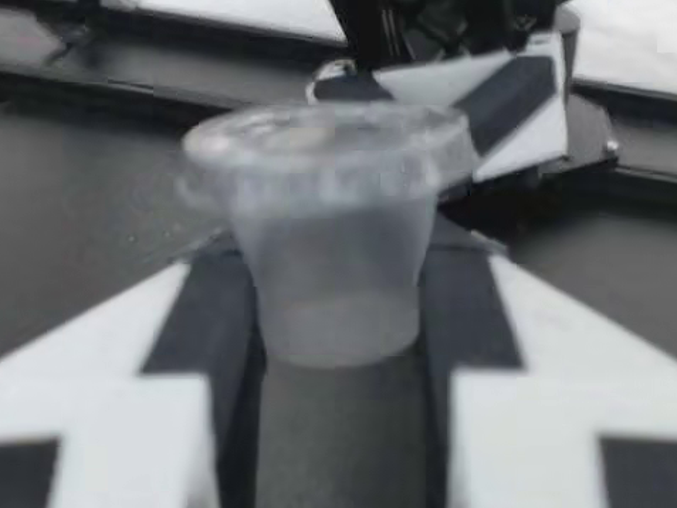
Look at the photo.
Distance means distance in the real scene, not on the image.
Prompt: distance the spot at pixel x=544, y=403 and the spot at pixel x=7, y=180
A rough figure will do.
Response: 415 mm or so.

Prompt: Work out how far the spot at pixel x=10, y=446 is from the camera's viewpoint. A rough figure will do.
Response: About 66 mm from the camera.

Prompt: Would you say the spot at pixel x=40, y=379 is behind the spot at pixel x=636, y=307, depth-wise, from the camera's view? Return a boolean.
Response: false

Prompt: Please tell me the depth of the spot at pixel x=599, y=410 as seen from the camera. A rough figure will do.
Response: Looks like 68 mm.

